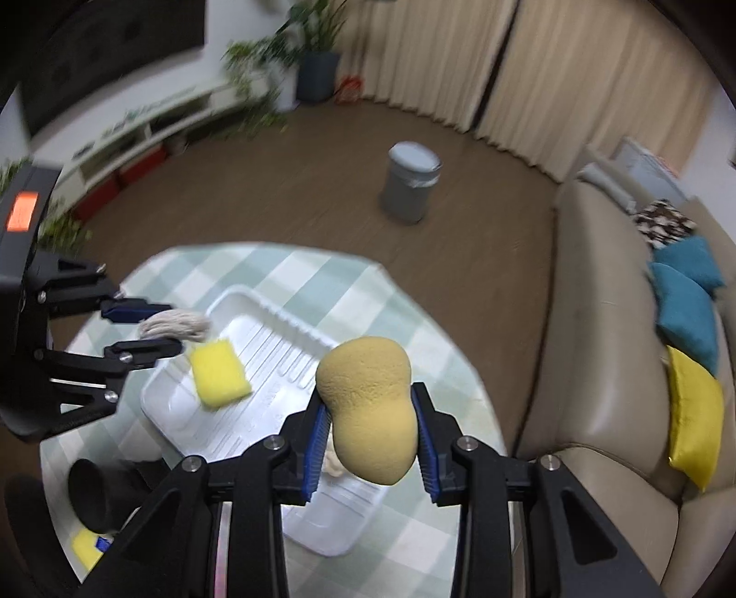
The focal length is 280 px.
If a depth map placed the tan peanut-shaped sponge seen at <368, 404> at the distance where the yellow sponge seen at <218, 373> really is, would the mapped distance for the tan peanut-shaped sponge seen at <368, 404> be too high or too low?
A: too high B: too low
A
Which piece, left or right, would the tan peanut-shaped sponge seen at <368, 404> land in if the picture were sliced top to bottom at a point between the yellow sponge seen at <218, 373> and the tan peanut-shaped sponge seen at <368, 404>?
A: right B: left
A
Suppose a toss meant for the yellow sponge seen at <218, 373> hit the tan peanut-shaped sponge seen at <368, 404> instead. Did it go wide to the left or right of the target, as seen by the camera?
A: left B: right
B
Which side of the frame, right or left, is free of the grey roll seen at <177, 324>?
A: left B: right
B
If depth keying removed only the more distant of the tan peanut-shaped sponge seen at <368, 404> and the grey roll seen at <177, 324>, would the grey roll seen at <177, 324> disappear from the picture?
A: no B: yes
B
